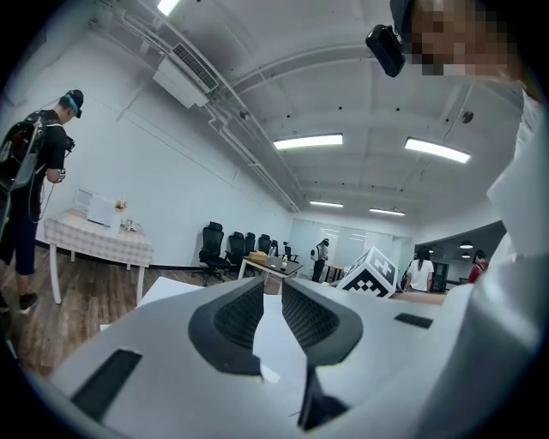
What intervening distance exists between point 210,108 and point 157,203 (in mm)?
1821

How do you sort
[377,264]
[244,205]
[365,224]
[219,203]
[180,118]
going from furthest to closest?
[365,224] → [244,205] → [219,203] → [180,118] → [377,264]

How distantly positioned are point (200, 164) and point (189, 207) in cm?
90.3

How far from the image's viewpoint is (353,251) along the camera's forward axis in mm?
4591

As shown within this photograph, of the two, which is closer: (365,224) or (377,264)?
(377,264)

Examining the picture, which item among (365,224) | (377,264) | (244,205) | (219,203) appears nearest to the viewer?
(377,264)

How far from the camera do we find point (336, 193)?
5.138m

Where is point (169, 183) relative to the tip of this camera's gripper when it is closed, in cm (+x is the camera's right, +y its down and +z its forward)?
(-182.4, -62.7, 175.4)

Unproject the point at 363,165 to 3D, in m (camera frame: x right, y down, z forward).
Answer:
(2.538, -1.480, 3.135)

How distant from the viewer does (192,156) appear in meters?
2.133

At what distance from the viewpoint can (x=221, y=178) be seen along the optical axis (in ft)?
9.255

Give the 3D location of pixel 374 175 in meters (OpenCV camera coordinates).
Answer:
(3.106, -1.290, 3.341)

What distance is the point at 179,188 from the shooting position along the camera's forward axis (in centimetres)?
203.7

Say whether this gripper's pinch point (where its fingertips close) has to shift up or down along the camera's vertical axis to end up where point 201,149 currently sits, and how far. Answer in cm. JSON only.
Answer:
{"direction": "up", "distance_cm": 141.2}

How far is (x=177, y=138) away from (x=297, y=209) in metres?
4.742

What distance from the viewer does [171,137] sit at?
169.3cm

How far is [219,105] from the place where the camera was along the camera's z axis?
1.739 metres

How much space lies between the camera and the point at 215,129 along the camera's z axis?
2.046 m

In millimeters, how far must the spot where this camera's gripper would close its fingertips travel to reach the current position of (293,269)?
2076

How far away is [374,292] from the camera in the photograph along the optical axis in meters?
0.143

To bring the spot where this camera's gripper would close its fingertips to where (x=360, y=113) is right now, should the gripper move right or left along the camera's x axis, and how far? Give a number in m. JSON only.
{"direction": "right", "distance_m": 1.611}

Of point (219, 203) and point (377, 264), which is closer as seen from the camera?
point (377, 264)

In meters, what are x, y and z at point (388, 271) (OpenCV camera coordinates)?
(0.183, 0.088, 0.160)

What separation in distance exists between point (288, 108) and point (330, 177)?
9.269 ft

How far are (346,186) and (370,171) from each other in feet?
4.138

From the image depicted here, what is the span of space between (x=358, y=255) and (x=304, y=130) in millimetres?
4737

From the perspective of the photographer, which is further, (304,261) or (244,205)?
(304,261)
